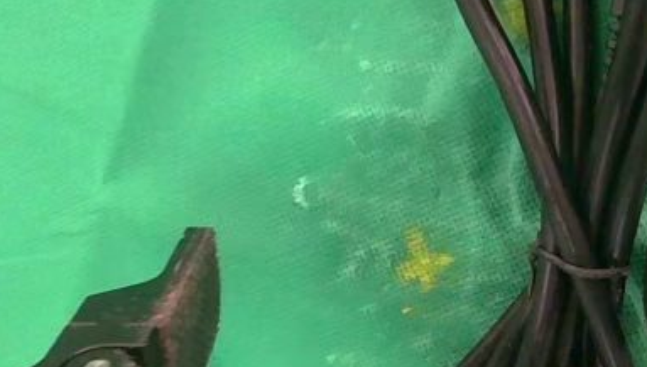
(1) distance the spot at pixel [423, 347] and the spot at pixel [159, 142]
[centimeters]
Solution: 8.1
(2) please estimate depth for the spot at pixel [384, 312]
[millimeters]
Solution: 170
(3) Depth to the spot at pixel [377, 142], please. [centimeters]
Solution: 16.6
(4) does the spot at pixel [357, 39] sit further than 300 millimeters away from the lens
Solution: No.
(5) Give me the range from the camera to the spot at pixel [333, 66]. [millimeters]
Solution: 167
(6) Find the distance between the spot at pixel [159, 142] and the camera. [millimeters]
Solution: 185
